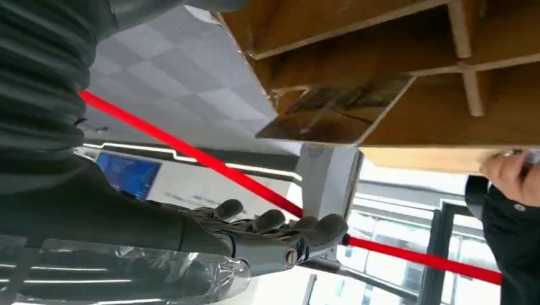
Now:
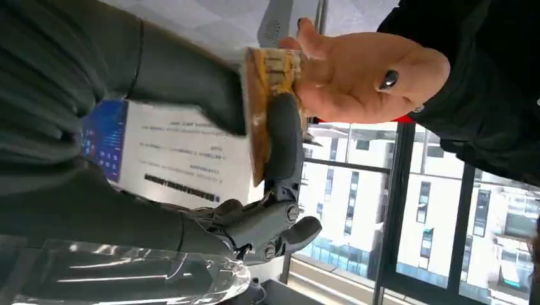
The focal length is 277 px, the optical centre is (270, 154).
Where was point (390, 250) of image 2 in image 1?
out of view
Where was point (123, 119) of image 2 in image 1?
[149, 181]
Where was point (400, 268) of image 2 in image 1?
out of view
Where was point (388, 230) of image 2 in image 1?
out of view
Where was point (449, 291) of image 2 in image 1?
out of view
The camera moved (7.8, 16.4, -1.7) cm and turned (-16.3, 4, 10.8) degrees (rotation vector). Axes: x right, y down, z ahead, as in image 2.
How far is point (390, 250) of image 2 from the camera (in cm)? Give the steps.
Same point in image 1: out of view, so can't triangulate
Depth by eye: about 316.5 cm
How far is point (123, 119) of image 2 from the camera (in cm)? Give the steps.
Same point in image 1: (149, 181)
Lens distortion: small
With the camera's turn undone = (149, 181) rotated by (16.3, -4, -10.8) degrees = (125, 127)
Shift in y = 127 - 119 = 8 px, too small to triangulate
Depth by eye: about 531.9 cm
